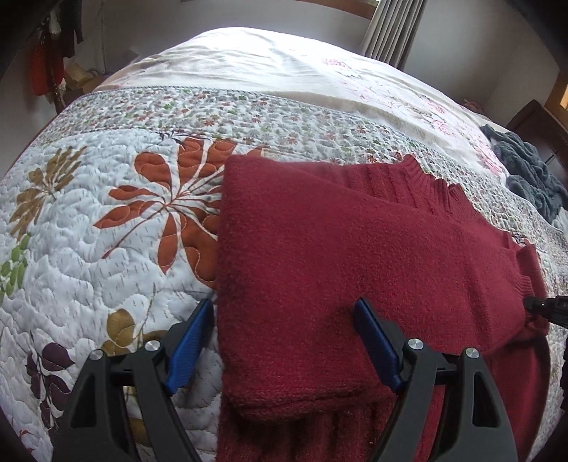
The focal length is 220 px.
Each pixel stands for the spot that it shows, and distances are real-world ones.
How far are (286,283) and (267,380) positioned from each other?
1.97 inches

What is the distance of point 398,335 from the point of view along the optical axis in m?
0.078

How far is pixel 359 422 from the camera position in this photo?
3.24 inches

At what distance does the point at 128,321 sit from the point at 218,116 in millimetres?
243

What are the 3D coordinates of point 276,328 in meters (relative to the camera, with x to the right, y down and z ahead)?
(-0.004, 0.041, 0.097)

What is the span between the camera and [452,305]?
122 millimetres

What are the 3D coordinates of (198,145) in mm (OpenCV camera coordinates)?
(-85, -95, 190)

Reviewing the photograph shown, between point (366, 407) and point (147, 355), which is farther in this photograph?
point (366, 407)

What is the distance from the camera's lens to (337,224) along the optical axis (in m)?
0.141

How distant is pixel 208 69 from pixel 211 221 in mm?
457

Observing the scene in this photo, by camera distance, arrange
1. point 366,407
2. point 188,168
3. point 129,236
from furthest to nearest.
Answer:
point 188,168, point 129,236, point 366,407

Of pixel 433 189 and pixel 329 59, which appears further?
pixel 329 59

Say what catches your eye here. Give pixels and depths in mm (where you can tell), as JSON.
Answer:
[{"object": "grey-blue fuzzy blanket", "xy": [529, 177]}, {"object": "floral quilt", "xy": [82, 227]}, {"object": "pale sheet", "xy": [266, 71], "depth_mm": 399}]

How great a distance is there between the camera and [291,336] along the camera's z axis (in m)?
0.097

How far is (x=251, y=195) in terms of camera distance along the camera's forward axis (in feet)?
0.456

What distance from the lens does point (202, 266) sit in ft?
0.420

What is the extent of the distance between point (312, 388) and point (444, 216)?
0.745ft

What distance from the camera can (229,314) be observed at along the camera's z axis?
0.322 ft
